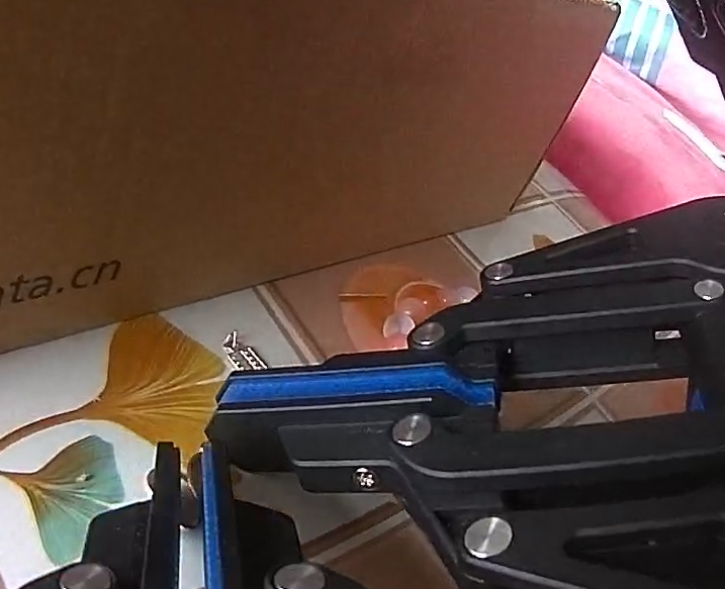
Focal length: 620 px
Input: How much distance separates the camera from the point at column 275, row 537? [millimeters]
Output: Approximately 99mm.
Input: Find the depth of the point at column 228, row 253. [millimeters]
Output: Approximately 161mm.
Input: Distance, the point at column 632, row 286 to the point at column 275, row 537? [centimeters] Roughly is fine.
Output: Approximately 9cm.
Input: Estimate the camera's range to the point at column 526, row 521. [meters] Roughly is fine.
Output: Approximately 0.09m.
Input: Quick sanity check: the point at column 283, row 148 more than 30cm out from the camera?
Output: No.
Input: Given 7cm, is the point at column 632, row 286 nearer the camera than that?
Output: No.
